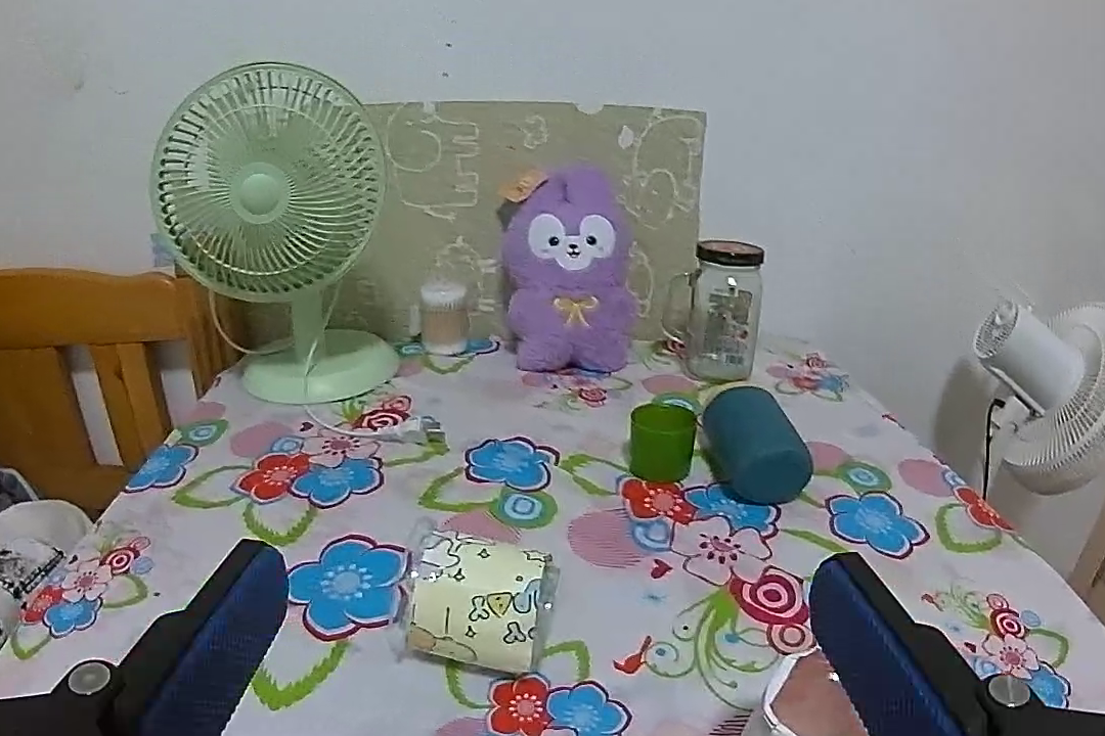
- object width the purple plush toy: 13 cm
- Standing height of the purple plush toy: 18 cm
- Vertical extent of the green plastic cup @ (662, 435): 4 cm
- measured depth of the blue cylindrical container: 42 cm
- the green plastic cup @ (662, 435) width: 5 cm
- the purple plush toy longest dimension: 22 cm
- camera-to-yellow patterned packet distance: 27 cm
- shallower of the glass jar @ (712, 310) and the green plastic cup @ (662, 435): The green plastic cup
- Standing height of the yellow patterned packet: 7 cm
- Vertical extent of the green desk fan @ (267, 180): 30 cm
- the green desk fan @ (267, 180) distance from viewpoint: 46 cm
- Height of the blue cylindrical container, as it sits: 5 cm
